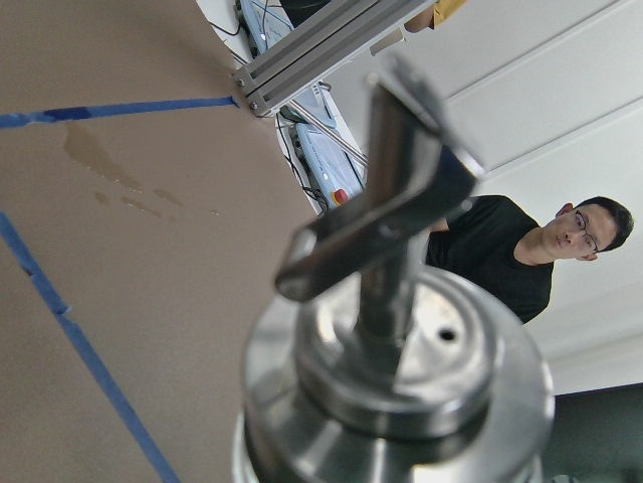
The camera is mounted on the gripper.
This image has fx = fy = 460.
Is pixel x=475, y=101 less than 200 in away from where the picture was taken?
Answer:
Yes.
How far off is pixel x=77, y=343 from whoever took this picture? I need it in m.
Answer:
0.286 m.
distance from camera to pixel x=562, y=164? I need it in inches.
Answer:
88.2 in.
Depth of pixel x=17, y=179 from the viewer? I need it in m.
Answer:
0.298 m.
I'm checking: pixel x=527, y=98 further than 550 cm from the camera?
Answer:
No.
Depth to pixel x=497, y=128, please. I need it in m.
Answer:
2.294 m.
